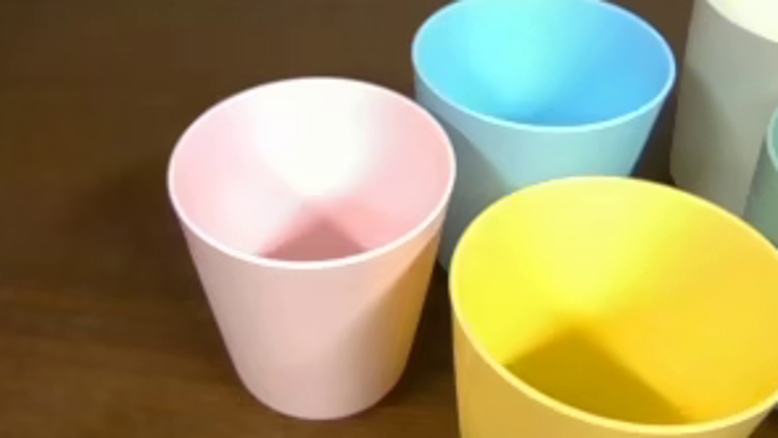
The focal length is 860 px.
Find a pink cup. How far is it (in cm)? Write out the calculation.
Pixel: (309, 178)
Opposite edges: (256, 395), (334, 81)
Size in pixels = √((334 - 256)² + (395 - 81)²) = 324 px
Physical size ≈ 9.8 cm
Depth = focal length · physical size / size in pixels = 860 · 9.8 / 324 = 26.0 cm
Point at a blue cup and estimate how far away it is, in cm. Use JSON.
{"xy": [544, 64], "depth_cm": 29.3}
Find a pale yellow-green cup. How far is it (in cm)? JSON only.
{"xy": [631, 304], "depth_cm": 23.2}
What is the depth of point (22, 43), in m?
0.443
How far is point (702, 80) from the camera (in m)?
0.290
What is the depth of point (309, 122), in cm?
25.7
